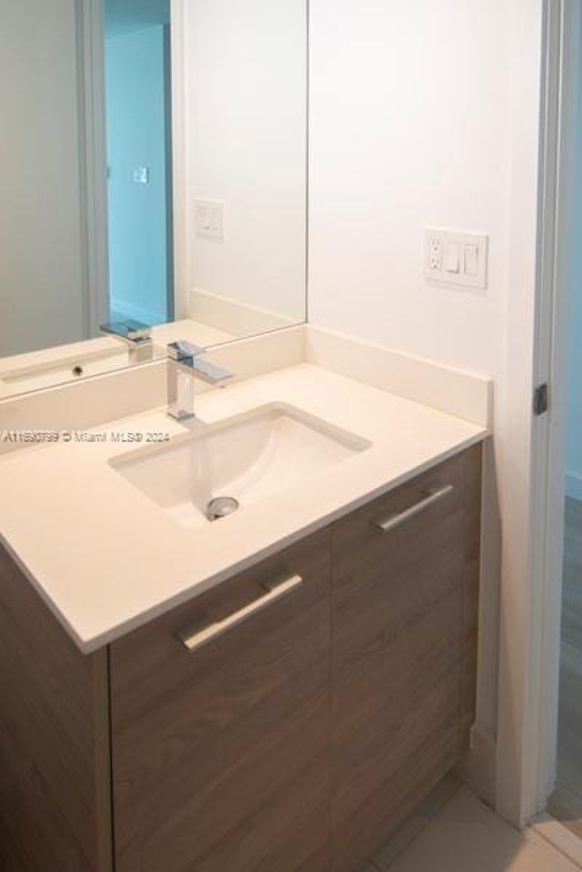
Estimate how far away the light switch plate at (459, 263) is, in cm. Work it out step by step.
Edges: (424, 259), (488, 259)
Actual span ≈ 12.3 cm
Apparent span = 488 - 424 = 64 px
Focal length ≈ 750 px
Distance = focal length * actual span / apparent span = 750 * 12.3 / 64 = 144.1 cm
